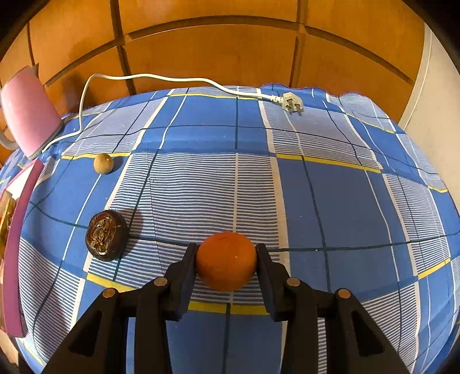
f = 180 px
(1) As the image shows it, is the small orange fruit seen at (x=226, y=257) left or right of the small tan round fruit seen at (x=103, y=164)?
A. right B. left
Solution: A
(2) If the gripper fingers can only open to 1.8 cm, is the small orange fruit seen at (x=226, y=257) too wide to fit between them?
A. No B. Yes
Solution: B
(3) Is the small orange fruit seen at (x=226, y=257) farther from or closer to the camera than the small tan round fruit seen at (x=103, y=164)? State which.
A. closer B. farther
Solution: A
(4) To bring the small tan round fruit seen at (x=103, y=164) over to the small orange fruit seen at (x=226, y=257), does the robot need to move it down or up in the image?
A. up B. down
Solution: B
